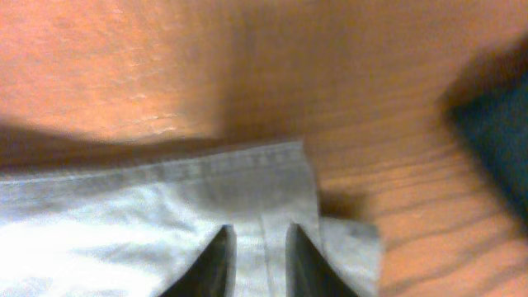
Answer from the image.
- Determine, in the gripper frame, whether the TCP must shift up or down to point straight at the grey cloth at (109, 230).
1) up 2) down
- 2)
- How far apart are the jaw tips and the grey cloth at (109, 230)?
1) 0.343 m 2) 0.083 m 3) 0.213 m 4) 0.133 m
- 2)
